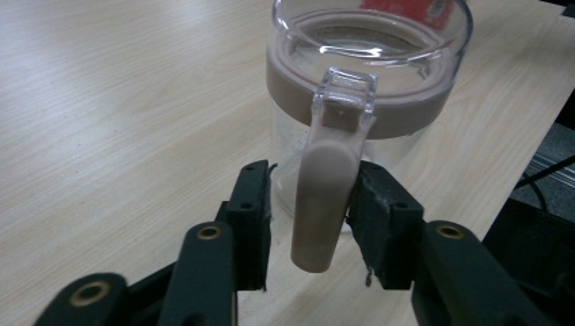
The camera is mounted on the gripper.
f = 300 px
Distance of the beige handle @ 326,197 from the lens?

roughly 0.083 metres

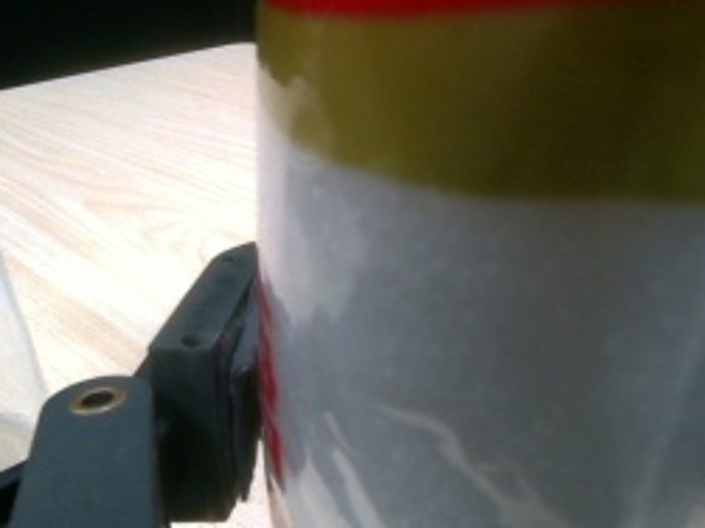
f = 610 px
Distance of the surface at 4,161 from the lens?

roughly 0.406 metres

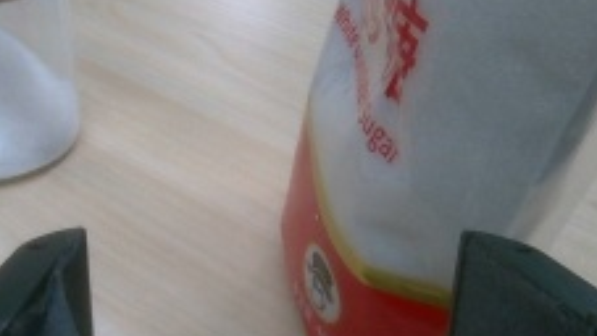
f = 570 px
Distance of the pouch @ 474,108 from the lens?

roughly 0.109 metres

